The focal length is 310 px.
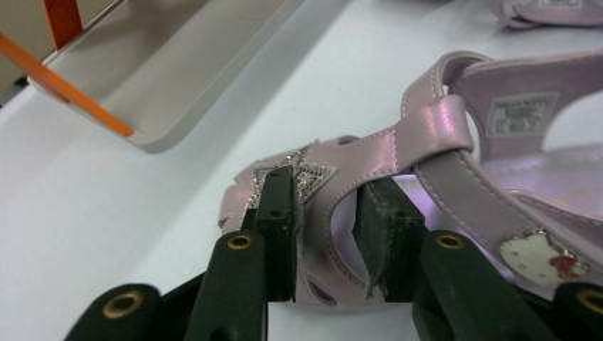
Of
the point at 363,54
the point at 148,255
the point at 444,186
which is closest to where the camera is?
the point at 444,186

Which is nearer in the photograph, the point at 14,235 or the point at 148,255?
the point at 148,255

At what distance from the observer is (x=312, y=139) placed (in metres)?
0.19

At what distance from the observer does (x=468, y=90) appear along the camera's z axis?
3.86 inches

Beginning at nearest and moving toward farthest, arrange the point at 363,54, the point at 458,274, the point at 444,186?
the point at 458,274, the point at 444,186, the point at 363,54

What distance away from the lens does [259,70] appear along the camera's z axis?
0.24 m

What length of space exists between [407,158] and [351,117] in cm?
11.0

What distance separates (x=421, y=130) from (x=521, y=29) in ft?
0.56

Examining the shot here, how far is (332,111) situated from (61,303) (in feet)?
0.65

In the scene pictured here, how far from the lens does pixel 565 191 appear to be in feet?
0.41

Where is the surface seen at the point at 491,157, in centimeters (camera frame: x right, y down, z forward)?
(7.7, -0.6, 12.5)

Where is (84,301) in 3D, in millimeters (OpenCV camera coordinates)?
(-124, 75, 174)

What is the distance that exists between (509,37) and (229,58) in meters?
0.19

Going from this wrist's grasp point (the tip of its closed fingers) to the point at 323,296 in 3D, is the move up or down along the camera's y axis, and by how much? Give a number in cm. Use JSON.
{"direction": "down", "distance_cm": 3.5}

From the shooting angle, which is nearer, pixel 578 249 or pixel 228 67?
pixel 578 249

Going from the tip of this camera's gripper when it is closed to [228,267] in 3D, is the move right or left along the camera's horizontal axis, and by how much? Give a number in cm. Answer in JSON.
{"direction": "left", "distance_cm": 2.4}

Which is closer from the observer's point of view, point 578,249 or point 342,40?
point 578,249

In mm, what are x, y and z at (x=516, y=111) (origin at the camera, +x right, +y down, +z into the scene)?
(72, -20, 102)

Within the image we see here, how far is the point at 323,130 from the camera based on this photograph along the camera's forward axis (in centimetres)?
19.2

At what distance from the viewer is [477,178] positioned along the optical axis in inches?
3.05

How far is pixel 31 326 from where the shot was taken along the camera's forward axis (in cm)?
17.5

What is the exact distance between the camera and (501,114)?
10.4 centimetres

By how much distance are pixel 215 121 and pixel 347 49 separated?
110 mm

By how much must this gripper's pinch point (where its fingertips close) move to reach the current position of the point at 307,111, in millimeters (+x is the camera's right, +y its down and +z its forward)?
(-5, -47, 90)

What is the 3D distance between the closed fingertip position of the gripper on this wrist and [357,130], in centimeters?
8.2

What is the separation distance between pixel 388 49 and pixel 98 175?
23.0 centimetres

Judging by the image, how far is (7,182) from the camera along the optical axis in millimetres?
258
